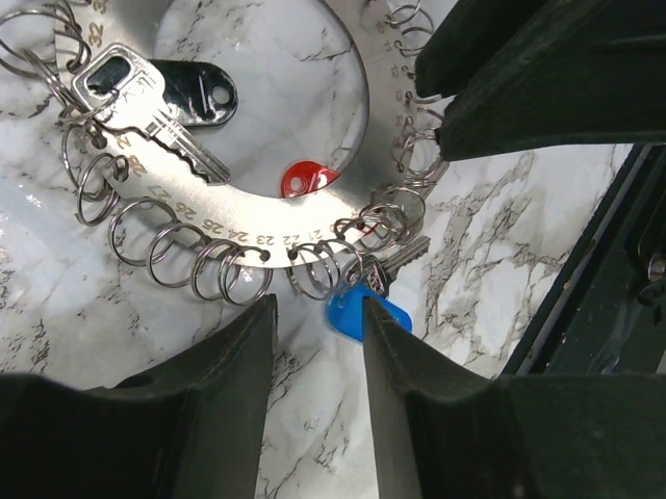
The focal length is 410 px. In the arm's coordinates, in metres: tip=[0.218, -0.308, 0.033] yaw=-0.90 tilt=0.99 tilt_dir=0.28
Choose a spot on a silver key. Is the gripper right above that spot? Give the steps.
Silver key: at (156, 114)
Spot straight below the gripper: (294, 300)
Error right in the picture ≈ -0.053 m
Error up in the picture ≈ 0.065 m
Picture right, in the arm's axes = (cos(yaw), sin(yaw)) = (cos(-0.90), sin(-0.90)) = (0.622, -0.783)
Picture up, in the arm's axes = (-sin(yaw), cos(yaw)) = (0.783, 0.622)
Move = error right × picture right + error up × picture up = -0.053 × (0.622, -0.783) + 0.065 × (0.783, 0.622) = (0.018, 0.082) m
Target = tip + move = (0.218, -0.308) + (0.018, 0.082) = (0.236, -0.226) m
Distance to move = √(0.018² + 0.082²) = 0.084 m
Lined up (within 0.02 m)? 0.084 ≥ 0.02, so no
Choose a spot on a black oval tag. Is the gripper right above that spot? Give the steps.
Black oval tag: at (203, 88)
Spot straight below the gripper: (294, 300)
Error right in the picture ≈ -0.039 m
Error up in the picture ≈ 0.076 m
Picture right, in the arm's axes = (cos(yaw), sin(yaw)) = (cos(-0.90), sin(-0.90)) = (0.622, -0.783)
Picture up, in the arm's axes = (-sin(yaw), cos(yaw)) = (0.783, 0.622)
Move = error right × picture right + error up × picture up = -0.039 × (0.622, -0.783) + 0.076 × (0.783, 0.622) = (0.035, 0.078) m
Target = tip + move = (0.218, -0.308) + (0.035, 0.078) = (0.253, -0.230) m
Distance to move = √(0.035² + 0.078²) = 0.085 m
Lined up (within 0.02 m)? 0.085 ≥ 0.02, so no
